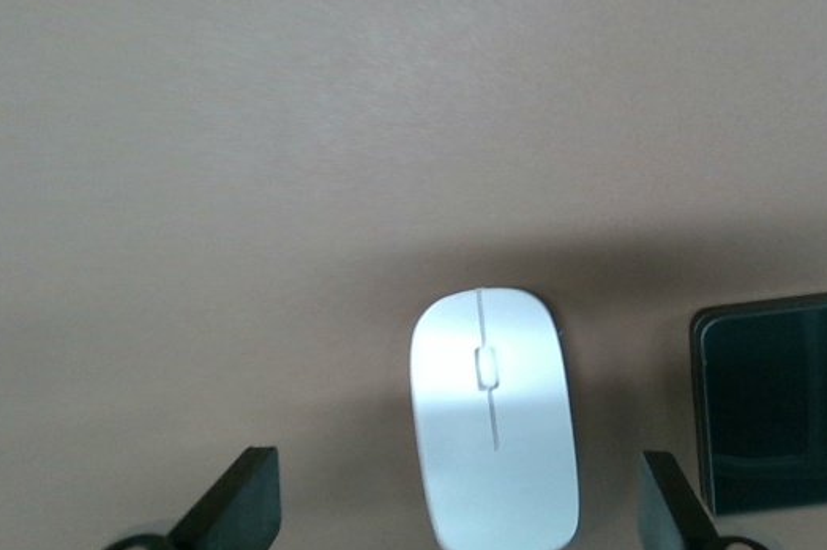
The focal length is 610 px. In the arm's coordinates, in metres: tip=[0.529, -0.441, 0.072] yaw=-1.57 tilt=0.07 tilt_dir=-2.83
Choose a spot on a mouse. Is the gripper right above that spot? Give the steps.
Mouse: at (488, 383)
Going straight down, the gripper lands at: (467, 372)
Offset right in the image: about 0.008 m
Offset up in the image: about -0.004 m
Image right, in the arm's axes = (cos(yaw), sin(yaw)) = (cos(-1.57), sin(-1.57)) = (0.001, -1.000)
Image up, in the arm's axes = (-sin(yaw), cos(yaw)) = (1.000, 0.001)
Move = offset right * image right + offset up * image up = 0.008 * (0.001, -1.000) + (-0.004) * (1.000, 0.001) = (-0.004, -0.008) m
Goal = tip + move = (0.529, -0.441) + (-0.004, -0.008) = (0.525, -0.449) m
Length of the move = sqrt((-0.004)^2 + (-0.008)^2) = 0.009 m
Lined up (within 0.02 m)? 0.009 < 0.02, so yes
